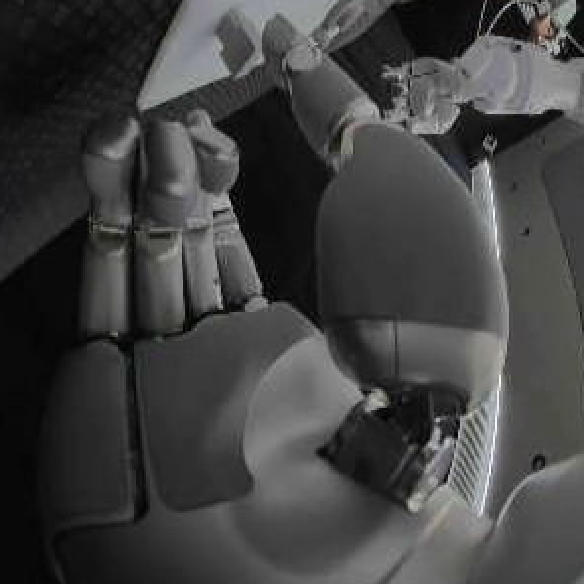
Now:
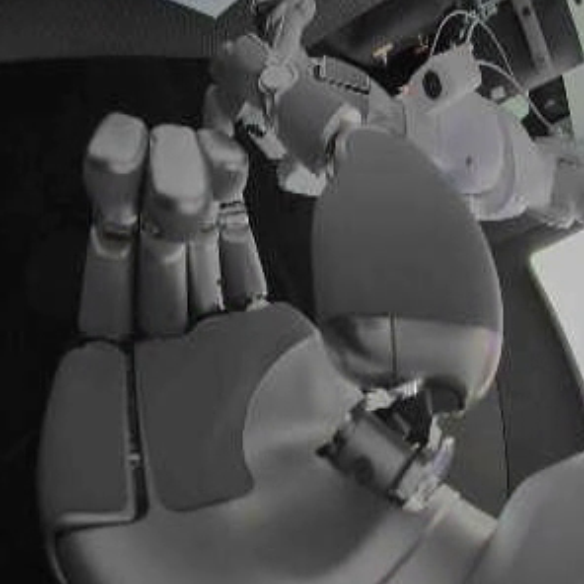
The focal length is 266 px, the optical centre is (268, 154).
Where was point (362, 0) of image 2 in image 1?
out of view
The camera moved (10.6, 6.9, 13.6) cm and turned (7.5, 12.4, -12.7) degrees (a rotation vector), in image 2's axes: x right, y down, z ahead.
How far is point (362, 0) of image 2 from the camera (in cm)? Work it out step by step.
Match in image 1: out of view, so can't triangulate
Estimated depth ≈ 55.6 cm
